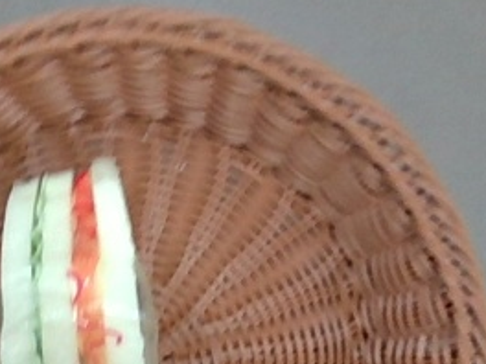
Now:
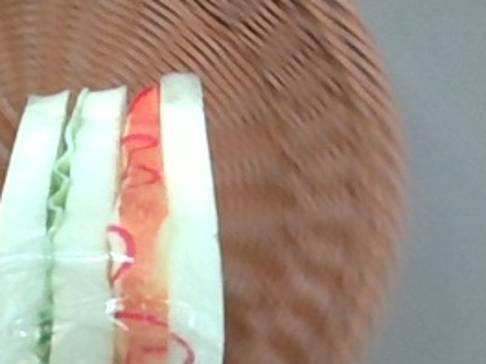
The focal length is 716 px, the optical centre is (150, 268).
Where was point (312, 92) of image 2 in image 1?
[391, 272]
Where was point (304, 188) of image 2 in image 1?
[376, 361]
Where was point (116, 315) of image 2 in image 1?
moved
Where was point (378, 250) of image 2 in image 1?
out of view
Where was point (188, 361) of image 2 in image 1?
moved
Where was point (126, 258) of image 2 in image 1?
moved
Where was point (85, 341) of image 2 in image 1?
moved
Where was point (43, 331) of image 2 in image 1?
moved
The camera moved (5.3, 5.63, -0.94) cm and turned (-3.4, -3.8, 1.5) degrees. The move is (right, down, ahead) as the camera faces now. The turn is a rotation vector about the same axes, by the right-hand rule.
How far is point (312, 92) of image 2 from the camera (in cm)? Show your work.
In image 1: (391, 272)
Lens distortion: small
Without the rotation = (391, 272) rotated by (3.4, 3.8, -1.5) degrees = (445, 222)
Parallax in x = 445 - 312 = 133 px
Pixels from centre = 445 - 150 = 295 px
Depth = (focal length * move right - pixels from centre * move ahead) / parallax = (716 * 5.3 - 295 * (-0.94)) / 133 = (3794.8 - (-277.3)) / 133 = 4072.1 / 133 = 30.6 cm
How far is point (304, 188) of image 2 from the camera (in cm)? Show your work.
In image 1: (376, 361)
Lens distortion: small
Without the rotation = (376, 361) rotated by (3.4, 3.8, -1.5) degrees = (430, 313)
Parallax in x = 430 - 304 = 126 px
Pixels from centre = 430 - 150 = 280 px
Depth = (focal length * move right - pixels from centre * move ahead) / parallax = (716 * 5.3 - 280 * (-0.94)) / 126 = (3794.8 - (-263.2)) / 126 = 4058 / 126 = 32.2 cm
